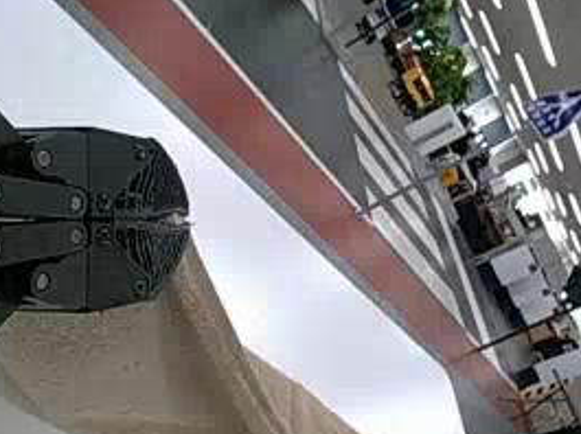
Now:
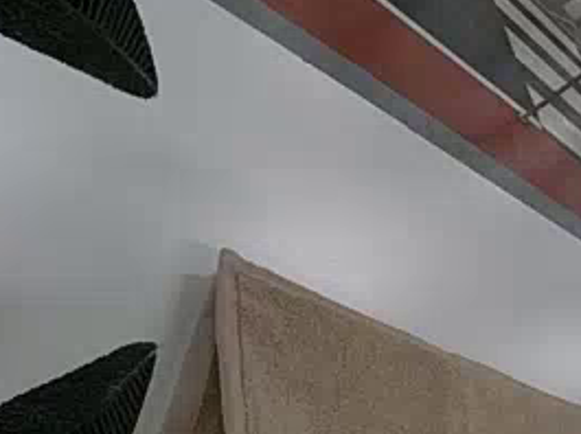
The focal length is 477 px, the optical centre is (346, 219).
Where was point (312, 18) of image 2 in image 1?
[186, 87]
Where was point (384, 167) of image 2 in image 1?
[247, 230]
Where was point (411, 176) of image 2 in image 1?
[264, 239]
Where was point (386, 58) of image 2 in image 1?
[249, 138]
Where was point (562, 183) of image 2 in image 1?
[383, 275]
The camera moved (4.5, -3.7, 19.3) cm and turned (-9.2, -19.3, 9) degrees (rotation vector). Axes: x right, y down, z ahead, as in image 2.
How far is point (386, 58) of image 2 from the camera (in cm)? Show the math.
In image 1: (249, 138)
Lens distortion: small
Corrected for the turn = (249, 138) rotated by (9.2, 19.3, -9) degrees = (392, 62)
Disparity in x = 392 − 386 = 6 px, too small to triangulate
Depth by eye ≈ 256.8 cm
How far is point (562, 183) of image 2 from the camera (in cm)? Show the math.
In image 1: (383, 275)
Lens distortion: small
Corrected for the turn = (383, 275) rotated by (9.2, 19.3, -9) degrees = (558, 179)
Disparity in x = 558 − 562 = -4 px, too small to triangulate
Depth by eye ≈ 338.1 cm
